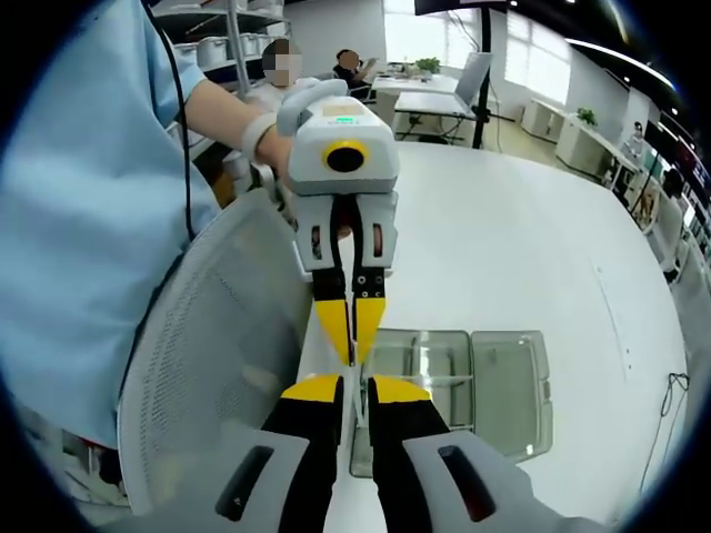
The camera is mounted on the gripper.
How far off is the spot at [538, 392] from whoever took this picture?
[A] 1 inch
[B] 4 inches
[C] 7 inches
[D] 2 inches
[C]
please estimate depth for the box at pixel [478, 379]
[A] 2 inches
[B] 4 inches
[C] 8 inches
[C]
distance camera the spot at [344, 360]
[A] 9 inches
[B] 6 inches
[B]
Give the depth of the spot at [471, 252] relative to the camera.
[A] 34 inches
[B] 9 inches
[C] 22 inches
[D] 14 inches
[D]
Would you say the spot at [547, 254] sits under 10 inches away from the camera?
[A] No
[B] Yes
[A]
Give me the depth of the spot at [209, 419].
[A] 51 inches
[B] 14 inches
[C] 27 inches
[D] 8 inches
[D]
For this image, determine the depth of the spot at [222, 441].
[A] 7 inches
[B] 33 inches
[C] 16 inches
[A]
